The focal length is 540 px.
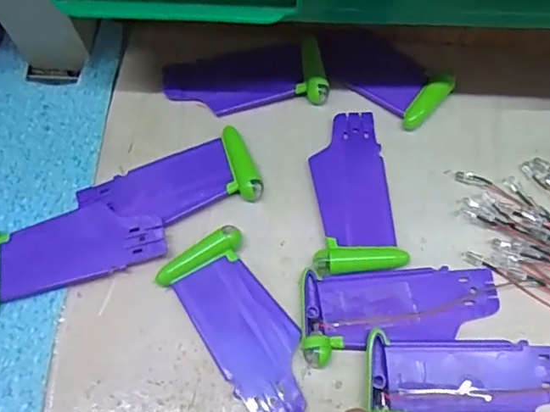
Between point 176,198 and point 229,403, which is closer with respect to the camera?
point 229,403

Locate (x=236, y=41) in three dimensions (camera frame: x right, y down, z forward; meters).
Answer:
(-0.023, -0.098, 0.321)

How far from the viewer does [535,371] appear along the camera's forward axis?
0.227 metres

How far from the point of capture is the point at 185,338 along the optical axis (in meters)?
0.249

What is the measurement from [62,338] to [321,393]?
0.122m

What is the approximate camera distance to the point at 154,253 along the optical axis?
264 millimetres

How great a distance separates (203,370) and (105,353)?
0.151 feet

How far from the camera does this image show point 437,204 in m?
0.269

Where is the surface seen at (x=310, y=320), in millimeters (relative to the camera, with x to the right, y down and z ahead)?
(16, 52, 243)

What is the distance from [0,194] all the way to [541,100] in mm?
298

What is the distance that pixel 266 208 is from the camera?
0.904 ft

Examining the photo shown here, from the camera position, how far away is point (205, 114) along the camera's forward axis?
0.990 ft

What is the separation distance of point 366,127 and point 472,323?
0.375 feet

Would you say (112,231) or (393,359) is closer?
(393,359)

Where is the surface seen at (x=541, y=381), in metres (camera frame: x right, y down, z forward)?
(0.114, 0.075, 0.226)

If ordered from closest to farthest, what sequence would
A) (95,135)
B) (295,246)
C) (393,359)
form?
(393,359)
(295,246)
(95,135)

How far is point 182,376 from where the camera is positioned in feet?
0.793

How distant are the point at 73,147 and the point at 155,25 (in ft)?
0.310

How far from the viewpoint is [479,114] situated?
0.293m

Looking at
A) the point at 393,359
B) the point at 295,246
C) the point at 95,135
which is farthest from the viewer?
the point at 95,135

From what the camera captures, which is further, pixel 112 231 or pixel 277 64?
pixel 277 64

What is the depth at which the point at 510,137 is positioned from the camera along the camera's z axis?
0.934 ft

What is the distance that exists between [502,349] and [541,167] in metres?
0.100
